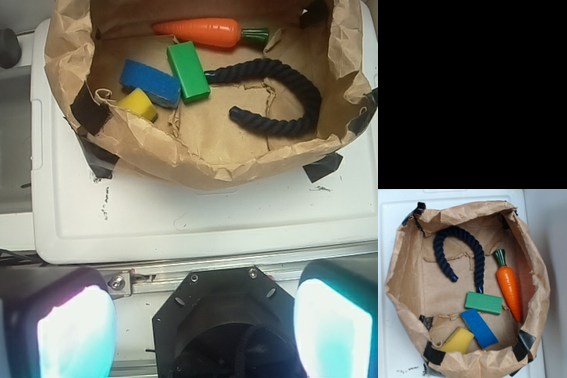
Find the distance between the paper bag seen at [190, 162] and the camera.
about 17.9 cm
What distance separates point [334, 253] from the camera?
about 28.0 cm
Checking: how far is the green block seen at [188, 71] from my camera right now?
about 28.2 cm
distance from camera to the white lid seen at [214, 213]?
about 28.6 cm
